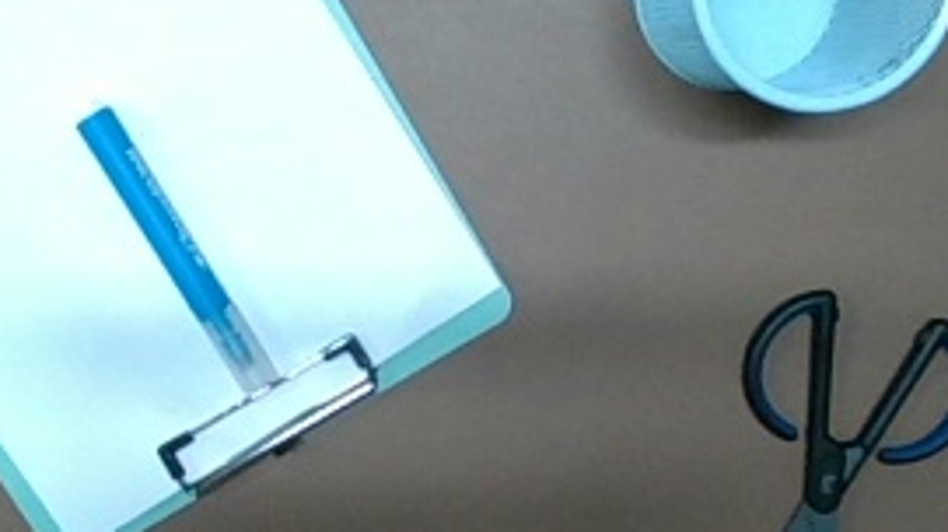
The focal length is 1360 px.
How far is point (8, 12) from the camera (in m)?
0.53
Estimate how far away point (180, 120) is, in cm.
54.1
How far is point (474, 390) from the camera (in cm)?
56.4
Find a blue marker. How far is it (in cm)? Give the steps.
Location: (110, 145)
Edge pixels: (91, 114), (265, 389)
Size in the image = sqrt((265 - 91)^2 + (389 - 114)^2) = 325 px
Physical size: about 13.0 cm
Distance from the camera = focal length * physical size / size in the image = 1360 * 13.0 / 325 = 54.4 cm
